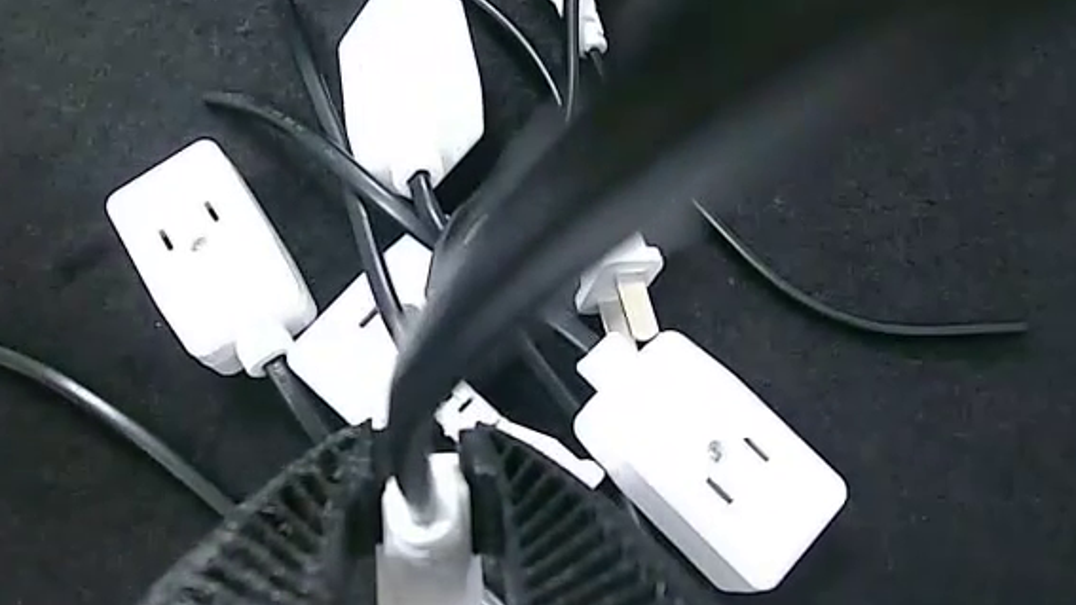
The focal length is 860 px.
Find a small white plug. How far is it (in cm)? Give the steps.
Position in the image: (410, 73)
Opposite edges: (342, 89), (478, 72)
Apparent size = sqrt((478 - 342)^2 + (89 - 72)^2) = 137 px
True size: about 3.2 cm
Distance = focal length * true size / apparent size = 860 * 3.2 / 137 = 20.1 cm
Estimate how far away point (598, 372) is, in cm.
17.7
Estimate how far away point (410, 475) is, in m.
0.11
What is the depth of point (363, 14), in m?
0.21
